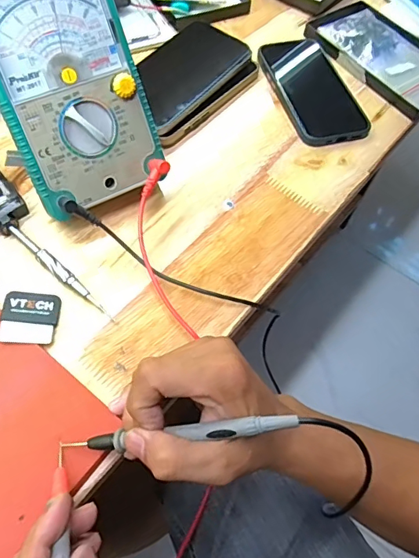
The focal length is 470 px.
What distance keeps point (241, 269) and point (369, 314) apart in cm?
94.1

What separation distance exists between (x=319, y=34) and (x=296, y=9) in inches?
2.86

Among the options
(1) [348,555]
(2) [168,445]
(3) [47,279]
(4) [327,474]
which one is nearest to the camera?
(2) [168,445]

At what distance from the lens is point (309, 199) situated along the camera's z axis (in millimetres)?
424

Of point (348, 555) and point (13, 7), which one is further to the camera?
point (348, 555)

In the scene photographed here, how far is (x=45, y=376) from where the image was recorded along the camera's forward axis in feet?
1.042

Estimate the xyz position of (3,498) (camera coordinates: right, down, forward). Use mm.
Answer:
(-123, 131, 279)

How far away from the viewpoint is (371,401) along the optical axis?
1.159m

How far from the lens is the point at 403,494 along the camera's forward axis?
1.038 feet

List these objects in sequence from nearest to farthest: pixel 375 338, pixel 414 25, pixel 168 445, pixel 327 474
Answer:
pixel 168 445
pixel 327 474
pixel 414 25
pixel 375 338

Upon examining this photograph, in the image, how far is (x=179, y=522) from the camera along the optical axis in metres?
0.487

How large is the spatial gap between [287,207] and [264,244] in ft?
0.153

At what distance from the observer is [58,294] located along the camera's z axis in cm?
34.9

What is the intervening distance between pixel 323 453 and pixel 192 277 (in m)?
0.157

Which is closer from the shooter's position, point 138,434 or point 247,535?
point 138,434

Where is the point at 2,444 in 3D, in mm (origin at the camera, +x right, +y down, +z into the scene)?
(-131, 104, 294)

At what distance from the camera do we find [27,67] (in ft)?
1.067

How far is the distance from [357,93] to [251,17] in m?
0.174

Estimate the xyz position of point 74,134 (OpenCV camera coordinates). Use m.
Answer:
(-0.103, -0.111, 0.347)

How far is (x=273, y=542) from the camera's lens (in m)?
0.433

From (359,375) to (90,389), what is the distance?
0.982m

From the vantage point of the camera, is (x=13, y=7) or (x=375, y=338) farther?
(x=375, y=338)

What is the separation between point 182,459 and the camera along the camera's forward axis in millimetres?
251
